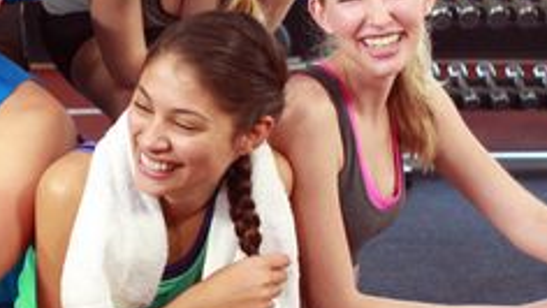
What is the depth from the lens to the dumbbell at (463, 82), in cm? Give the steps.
Edges: (455, 61), (467, 108)
Real span parallel to the image plane ~ 18.7 cm
Span in pixels = sqrt((467 - 455)**2 + (108 - 61)**2) = 49 px
Focal length ~ 1390 px
Depth = focal length * real span / span in pixels = 1390 * 18.7 / 49 = 530.5 cm
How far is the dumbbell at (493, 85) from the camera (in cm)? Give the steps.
Edges: (487, 61), (497, 109)
Real span parallel to the image plane ~ 19.2 cm
Span in pixels = sqrt((497 - 487)**2 + (109 - 61)**2) = 49 px
Depth = focal length * real span / span in pixels = 1390 * 19.2 / 49 = 544.7 cm
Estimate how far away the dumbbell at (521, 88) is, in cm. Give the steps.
Edges: (514, 62), (527, 109)
Real span parallel to the image plane ~ 18.6 cm
Span in pixels = sqrt((527 - 514)**2 + (109 - 62)**2) = 49 px
Depth = focal length * real span / span in pixels = 1390 * 18.6 / 49 = 527.6 cm
